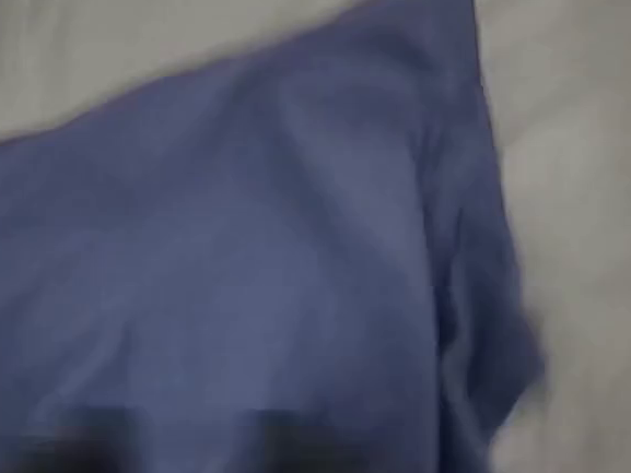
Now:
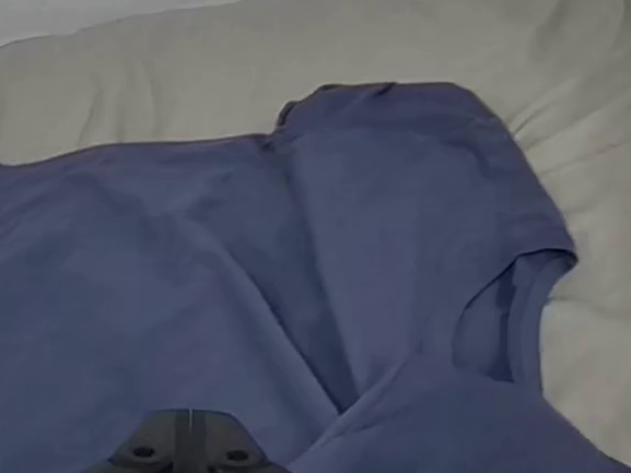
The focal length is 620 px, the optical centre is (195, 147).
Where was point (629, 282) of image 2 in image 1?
[618, 224]
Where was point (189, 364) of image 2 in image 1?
[30, 366]
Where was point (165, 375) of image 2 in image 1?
[3, 381]
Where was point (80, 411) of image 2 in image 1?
out of view
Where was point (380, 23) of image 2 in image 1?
out of view
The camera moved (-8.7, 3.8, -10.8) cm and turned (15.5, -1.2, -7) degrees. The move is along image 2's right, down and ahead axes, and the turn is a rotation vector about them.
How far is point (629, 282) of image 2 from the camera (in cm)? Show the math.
Same point in image 1: (618, 224)
Lens distortion: too large to triangulate
Depth by eye ~ 31.7 cm
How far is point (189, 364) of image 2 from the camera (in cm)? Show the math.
Same point in image 1: (30, 366)
Lens distortion: too large to triangulate
Depth by eye ~ 35.2 cm
